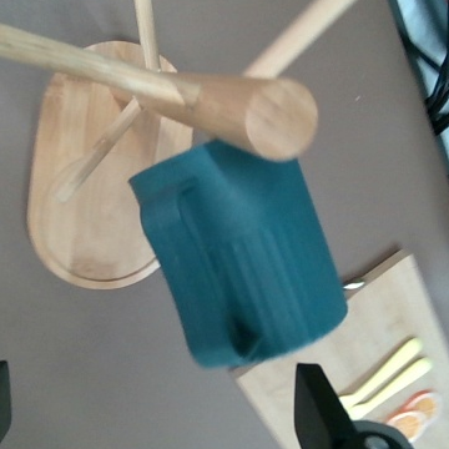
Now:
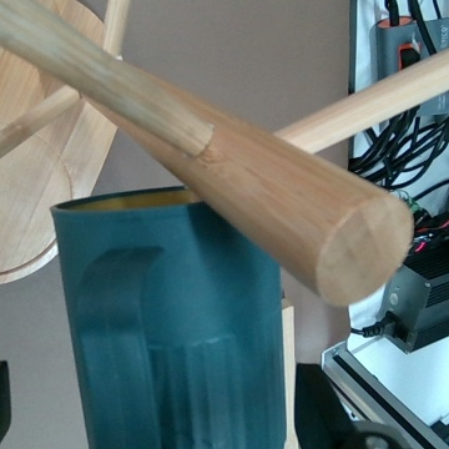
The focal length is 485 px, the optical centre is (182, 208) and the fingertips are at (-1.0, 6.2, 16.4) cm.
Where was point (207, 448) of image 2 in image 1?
[268, 312]
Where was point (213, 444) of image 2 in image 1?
[272, 310]
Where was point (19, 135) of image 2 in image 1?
[105, 146]
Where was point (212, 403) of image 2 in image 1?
[262, 279]
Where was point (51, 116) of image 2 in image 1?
[125, 126]
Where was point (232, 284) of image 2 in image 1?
[254, 192]
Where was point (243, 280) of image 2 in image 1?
[262, 187]
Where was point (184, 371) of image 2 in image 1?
[235, 259]
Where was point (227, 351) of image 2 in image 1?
[262, 237]
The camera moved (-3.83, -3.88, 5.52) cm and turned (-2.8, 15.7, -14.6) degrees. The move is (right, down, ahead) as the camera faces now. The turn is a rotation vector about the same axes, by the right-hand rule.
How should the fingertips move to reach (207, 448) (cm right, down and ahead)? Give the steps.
Match in image 1: (268, 312)
Lens distortion: small
With the camera's turn undone = (268, 312) rotated by (2.8, -15.7, 14.6) degrees = (110, 288)
Shift in y = 288 - 448 = -160 px
Pixels from centre = 288 - 208 = 80 px
Depth = (focal length * move down - pixels from centre * move ahead) / shift = (485 * (-3.88) - 80 * 5.52) / (-160) = (-1881.8 - 441.6) / (-160) = -2323.4 / (-160) = 14.5 cm
Right of the camera = (x - centre x) * depth / focal length = (207 - 182) * 14.5 / 485 = 0.7 cm
Down from the camera = (y - centre y) * depth / focal length = (448 - 208) * 14.5 / 485 = 7.2 cm
Offset = (right, down, depth) - fingertips = (0.7, 7.2, 14.5) - (-1.0, 6.2, 16.4) = (1.7, 1.0, -1.9) cm
If I closed now, would that point be between the fingertips? yes
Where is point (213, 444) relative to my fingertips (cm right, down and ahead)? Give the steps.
Match in image 1: (272, 310)
Lens distortion: small
With the camera's turn undone = (272, 310) rotated by (2.8, -15.7, 14.6) degrees = (114, 287)
Shift in y = 287 - 444 = -157 px
Pixels from centre = 287 - 208 = 79 px
Depth = (focal length * move down - pixels from centre * move ahead) / shift = (485 * (-3.88) - 79 * 5.52) / (-157) = (-1881.8 - 436.08) / (-157) = -2317.88 / (-157) = 14.8 cm
Right of the camera = (x - centre x) * depth / focal length = (213 - 182) * 14.8 / 485 = 0.9 cm
Down from the camera = (y - centre y) * depth / focal length = (444 - 208) * 14.8 / 485 = 7.2 cm
Offset = (right, down, depth) - fingertips = (0.9, 7.2, 14.8) - (-1.0, 6.2, 16.4) = (1.9, 1.0, -1.6) cm
If I closed now, would that point be between the fingertips? yes
